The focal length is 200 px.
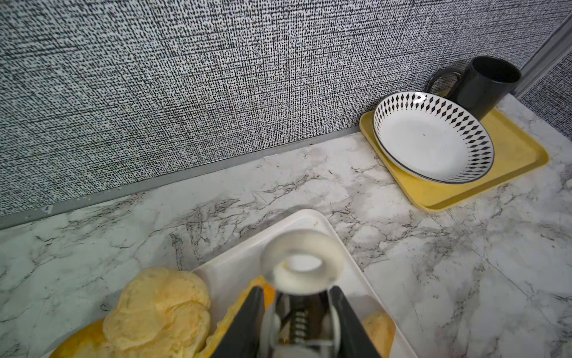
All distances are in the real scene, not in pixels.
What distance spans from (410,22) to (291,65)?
200mm

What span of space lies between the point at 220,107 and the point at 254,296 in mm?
291

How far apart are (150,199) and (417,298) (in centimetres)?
40.6

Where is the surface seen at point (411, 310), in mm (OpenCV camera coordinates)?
(151, 151, 253)

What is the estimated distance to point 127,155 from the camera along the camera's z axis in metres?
0.314

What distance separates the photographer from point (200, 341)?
198 mm

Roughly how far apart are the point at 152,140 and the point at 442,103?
0.521 meters

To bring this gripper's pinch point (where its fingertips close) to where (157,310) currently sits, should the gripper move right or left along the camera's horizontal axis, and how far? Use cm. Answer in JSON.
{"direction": "left", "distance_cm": 13.9}

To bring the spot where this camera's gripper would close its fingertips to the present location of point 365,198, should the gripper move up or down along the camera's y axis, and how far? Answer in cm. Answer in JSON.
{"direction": "up", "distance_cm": 2.6}

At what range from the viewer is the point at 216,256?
273 millimetres

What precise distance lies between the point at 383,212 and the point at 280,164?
183 mm

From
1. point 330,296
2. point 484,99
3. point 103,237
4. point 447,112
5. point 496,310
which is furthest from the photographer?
point 447,112

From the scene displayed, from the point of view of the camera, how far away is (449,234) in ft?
0.983

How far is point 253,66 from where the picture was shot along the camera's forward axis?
0.285 meters

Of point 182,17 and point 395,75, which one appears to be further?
point 395,75

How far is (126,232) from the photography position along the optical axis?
286 millimetres

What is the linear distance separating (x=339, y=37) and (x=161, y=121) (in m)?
0.288

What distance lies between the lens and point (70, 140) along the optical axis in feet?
0.893

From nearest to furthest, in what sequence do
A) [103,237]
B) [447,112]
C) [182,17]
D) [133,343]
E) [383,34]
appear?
[133,343], [182,17], [103,237], [383,34], [447,112]

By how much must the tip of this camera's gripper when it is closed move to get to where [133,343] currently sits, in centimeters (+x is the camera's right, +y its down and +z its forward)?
(-15.1, 9.2, 9.3)

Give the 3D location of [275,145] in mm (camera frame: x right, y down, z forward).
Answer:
(-33, -68, 395)

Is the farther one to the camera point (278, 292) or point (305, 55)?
point (305, 55)

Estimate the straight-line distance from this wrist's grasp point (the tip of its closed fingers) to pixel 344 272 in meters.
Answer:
0.197

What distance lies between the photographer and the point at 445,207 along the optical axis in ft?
1.008

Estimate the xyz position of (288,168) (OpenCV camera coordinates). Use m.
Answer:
(-0.007, -0.022, 0.347)

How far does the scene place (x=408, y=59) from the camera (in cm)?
36.0
